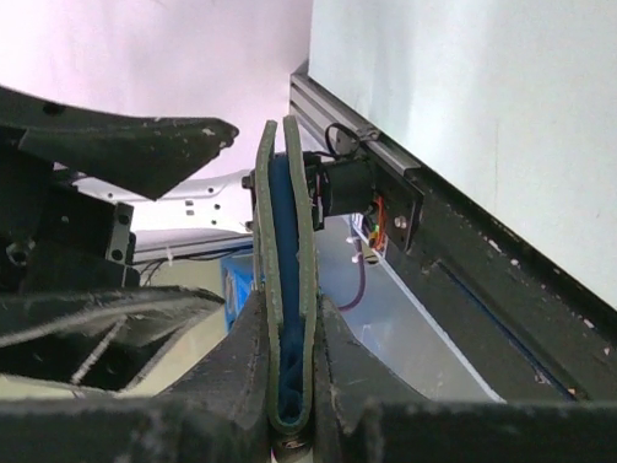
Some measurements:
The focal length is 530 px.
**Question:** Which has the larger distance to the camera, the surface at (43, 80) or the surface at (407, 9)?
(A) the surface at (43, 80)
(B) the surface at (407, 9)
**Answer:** (A) the surface at (43, 80)

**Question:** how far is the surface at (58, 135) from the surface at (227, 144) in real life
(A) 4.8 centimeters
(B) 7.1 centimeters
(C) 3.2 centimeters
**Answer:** (B) 7.1 centimeters

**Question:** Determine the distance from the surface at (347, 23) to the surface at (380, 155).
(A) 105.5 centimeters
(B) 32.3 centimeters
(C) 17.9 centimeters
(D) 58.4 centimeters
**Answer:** (C) 17.9 centimeters

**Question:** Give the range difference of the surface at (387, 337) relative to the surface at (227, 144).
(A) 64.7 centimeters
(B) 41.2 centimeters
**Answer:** (B) 41.2 centimeters

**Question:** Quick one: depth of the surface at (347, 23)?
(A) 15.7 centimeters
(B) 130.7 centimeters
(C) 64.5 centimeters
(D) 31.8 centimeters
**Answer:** (C) 64.5 centimeters

